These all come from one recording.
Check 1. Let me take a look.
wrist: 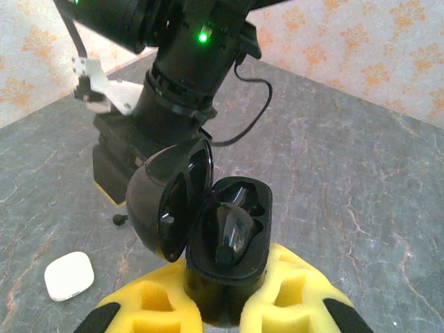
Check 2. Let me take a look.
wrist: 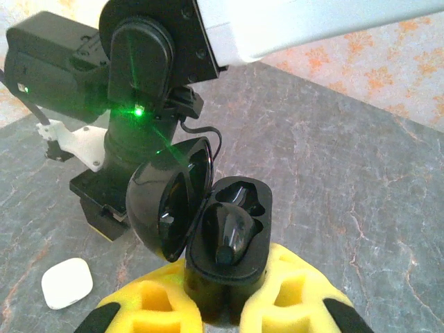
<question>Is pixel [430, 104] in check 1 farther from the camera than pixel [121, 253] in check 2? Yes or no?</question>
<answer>yes</answer>
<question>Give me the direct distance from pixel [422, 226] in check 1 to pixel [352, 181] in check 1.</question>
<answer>0.109 meters</answer>
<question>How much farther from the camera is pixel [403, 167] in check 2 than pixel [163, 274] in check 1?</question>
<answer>0.386 meters</answer>
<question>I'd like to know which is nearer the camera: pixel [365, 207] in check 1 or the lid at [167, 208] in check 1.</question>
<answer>the lid at [167, 208] in check 1</answer>
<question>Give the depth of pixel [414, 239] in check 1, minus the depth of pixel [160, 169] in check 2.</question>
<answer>0.297 meters</answer>
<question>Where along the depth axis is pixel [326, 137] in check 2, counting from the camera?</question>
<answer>0.499 meters</answer>
